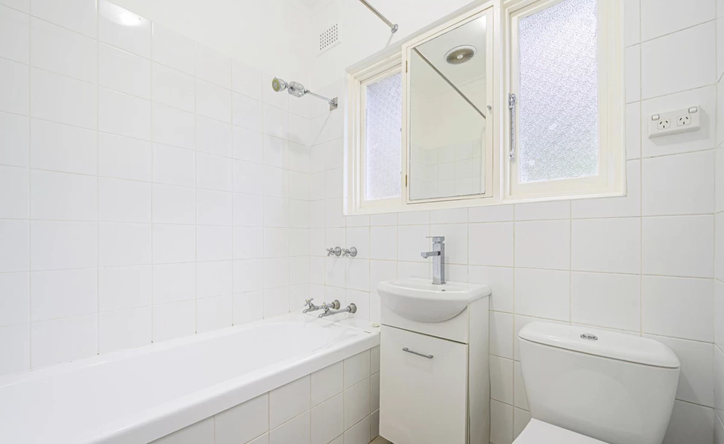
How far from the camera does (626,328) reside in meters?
1.07

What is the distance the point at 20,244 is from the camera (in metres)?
1.18

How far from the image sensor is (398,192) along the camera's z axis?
192 cm

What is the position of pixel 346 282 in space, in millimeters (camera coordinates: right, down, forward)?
(-103, 407, 1995)

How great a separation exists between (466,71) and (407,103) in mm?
374

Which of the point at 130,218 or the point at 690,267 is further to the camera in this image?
the point at 130,218

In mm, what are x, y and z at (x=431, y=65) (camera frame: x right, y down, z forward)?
(399, -902, 1725)

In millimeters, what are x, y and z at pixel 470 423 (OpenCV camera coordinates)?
(432, 802, 1186)

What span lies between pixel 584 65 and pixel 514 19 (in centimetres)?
42

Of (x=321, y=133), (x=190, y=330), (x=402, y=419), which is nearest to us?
(x=402, y=419)

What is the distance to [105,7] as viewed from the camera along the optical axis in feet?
4.52

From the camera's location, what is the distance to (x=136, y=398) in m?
1.32

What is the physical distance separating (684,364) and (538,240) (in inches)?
22.5

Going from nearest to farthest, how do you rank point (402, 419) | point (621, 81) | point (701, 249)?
1. point (701, 249)
2. point (621, 81)
3. point (402, 419)

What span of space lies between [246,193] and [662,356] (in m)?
1.99

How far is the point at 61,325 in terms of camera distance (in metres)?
1.26

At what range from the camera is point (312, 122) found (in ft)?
7.53

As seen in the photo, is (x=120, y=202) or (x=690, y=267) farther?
(x=120, y=202)

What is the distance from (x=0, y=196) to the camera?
1143 mm

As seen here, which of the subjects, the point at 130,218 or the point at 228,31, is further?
the point at 228,31

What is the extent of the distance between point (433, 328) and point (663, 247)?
845 millimetres

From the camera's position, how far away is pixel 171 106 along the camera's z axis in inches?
62.3

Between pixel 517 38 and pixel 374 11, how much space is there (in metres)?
0.75
